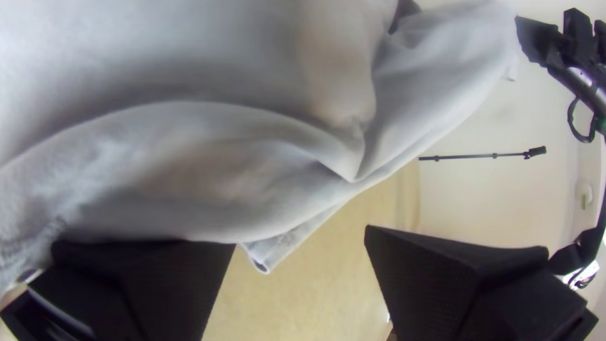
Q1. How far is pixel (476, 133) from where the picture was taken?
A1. Estimated at 130.9 centimetres.

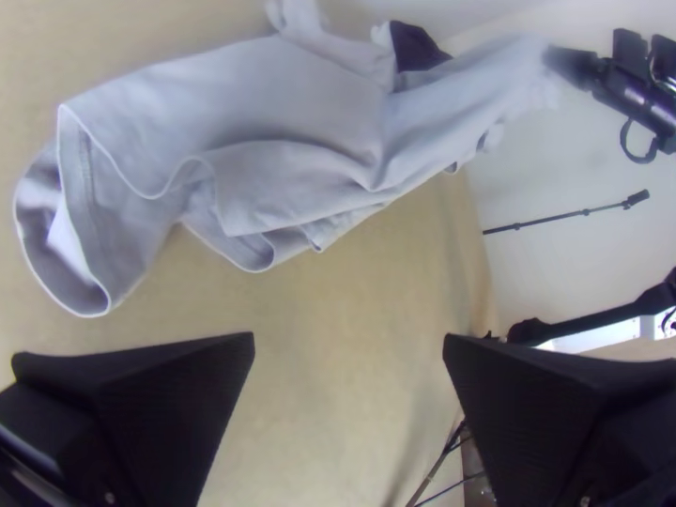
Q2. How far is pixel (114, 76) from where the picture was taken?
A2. Estimated at 15.3 centimetres.

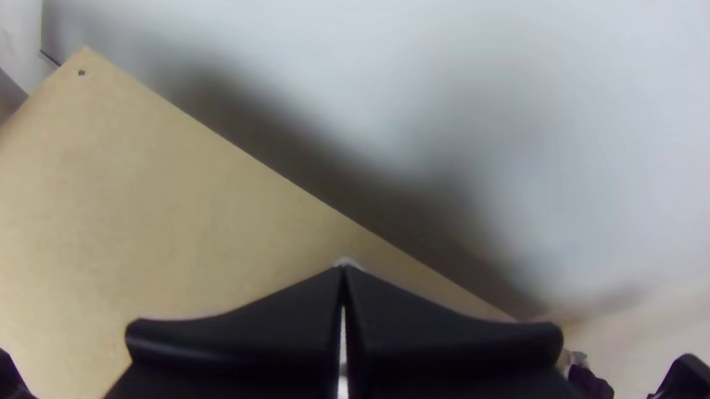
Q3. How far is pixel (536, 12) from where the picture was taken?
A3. Estimated at 27.6 centimetres.

